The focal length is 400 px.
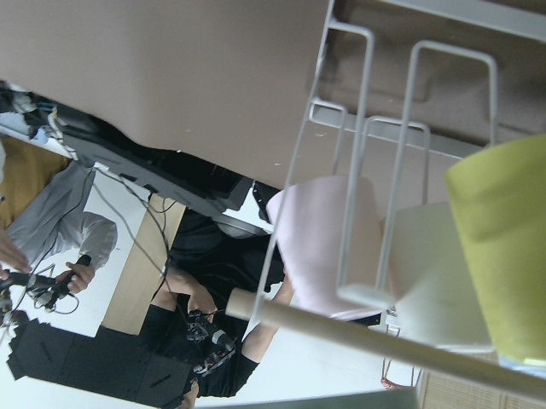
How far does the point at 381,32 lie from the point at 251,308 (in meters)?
0.171

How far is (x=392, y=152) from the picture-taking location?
36.0 cm

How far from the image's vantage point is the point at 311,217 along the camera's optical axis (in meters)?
0.244

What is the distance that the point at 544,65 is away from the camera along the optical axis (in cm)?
21.6

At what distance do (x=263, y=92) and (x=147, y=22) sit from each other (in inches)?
3.90

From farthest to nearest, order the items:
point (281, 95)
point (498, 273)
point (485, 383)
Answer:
point (281, 95) > point (485, 383) > point (498, 273)

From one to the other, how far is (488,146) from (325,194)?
0.493ft

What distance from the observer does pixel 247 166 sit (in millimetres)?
490

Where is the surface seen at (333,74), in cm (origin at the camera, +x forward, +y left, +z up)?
(27.8, -4.2, 9.3)

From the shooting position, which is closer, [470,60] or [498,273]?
[498,273]

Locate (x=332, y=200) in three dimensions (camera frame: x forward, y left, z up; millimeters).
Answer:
(242, -36, 4)

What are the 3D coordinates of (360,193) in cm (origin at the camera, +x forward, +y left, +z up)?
(25.2, -5.5, 0.8)

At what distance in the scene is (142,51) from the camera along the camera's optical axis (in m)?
0.315

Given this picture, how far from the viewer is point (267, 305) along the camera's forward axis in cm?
20.6

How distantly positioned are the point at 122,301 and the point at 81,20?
33.91 inches

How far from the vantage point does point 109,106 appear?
1.408 ft

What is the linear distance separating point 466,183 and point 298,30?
0.464ft

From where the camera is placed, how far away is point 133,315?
1.032m

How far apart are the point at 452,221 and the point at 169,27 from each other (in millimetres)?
229

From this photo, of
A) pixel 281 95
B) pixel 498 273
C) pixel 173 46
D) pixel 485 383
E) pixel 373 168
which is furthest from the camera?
pixel 373 168

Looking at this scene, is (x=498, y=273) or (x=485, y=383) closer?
(x=498, y=273)

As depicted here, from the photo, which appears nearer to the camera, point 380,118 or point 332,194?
point 332,194

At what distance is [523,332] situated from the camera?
16.1 cm
